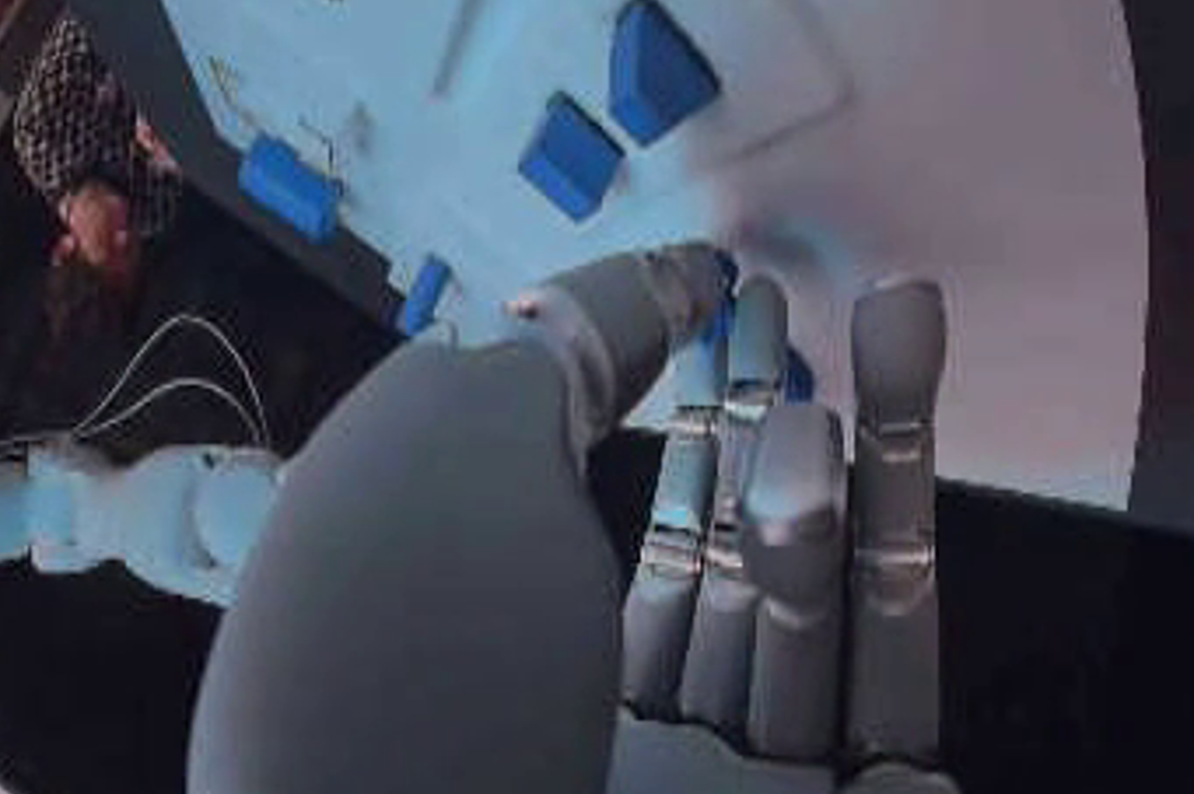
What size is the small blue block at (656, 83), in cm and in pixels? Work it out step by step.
Real span ≈ 1.9 cm
Edges: (614, 34), (685, 116)
Apparent span = √((685 - 614)² + (116 - 34)²) = 108 px
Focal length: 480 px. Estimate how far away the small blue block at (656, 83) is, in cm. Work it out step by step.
Distance = focal length × real span / apparent span = 480 × 1.9 / 108 = 8.4 cm
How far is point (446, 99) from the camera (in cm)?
13.8
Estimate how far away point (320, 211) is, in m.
0.240
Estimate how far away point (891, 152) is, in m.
0.081
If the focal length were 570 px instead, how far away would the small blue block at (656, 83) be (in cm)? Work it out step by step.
Distance = focal length × real span / apparent span = 570 × 1.9 / 108 = 10.0 cm
